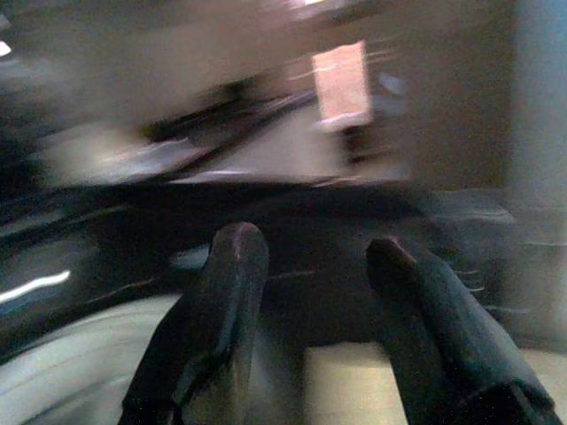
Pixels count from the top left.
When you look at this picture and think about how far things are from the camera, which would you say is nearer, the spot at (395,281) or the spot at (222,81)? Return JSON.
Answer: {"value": "spot at (395,281)"}
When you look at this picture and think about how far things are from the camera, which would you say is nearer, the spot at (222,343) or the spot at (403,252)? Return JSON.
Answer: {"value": "spot at (222,343)"}
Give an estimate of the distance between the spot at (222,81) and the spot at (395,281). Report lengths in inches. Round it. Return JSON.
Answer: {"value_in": 37}
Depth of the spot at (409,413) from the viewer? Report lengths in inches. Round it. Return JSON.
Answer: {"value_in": 3}
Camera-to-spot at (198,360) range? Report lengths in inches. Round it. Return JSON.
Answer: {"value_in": 2}
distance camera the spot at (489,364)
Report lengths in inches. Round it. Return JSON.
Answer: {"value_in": 2}
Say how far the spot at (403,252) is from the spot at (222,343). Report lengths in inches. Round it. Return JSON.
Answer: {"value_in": 2}
